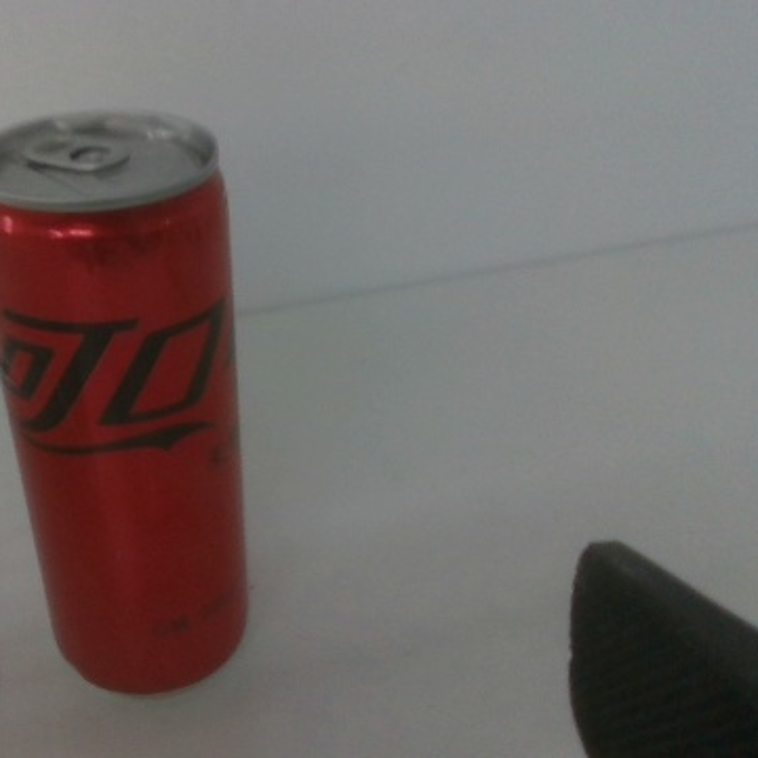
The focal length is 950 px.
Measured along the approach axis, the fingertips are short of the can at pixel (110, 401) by 8.5 centimetres.
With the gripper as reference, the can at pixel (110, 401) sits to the left.
